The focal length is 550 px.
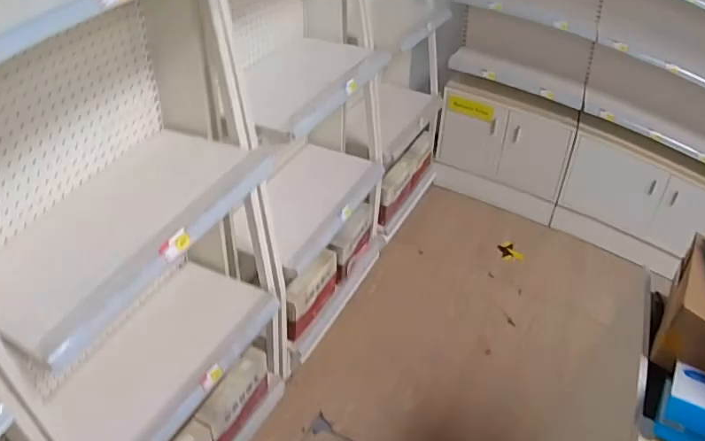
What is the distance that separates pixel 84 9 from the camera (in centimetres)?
54.4

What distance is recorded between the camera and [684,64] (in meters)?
1.963

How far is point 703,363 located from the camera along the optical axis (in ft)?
2.446

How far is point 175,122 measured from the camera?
3.845ft

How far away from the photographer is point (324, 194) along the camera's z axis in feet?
5.941

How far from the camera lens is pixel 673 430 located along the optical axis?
62.7 centimetres

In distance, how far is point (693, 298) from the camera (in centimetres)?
74.7

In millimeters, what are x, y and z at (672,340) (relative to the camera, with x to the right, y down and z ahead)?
(529, 158, 754)

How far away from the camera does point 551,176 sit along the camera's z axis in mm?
2562

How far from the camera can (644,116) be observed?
2258mm
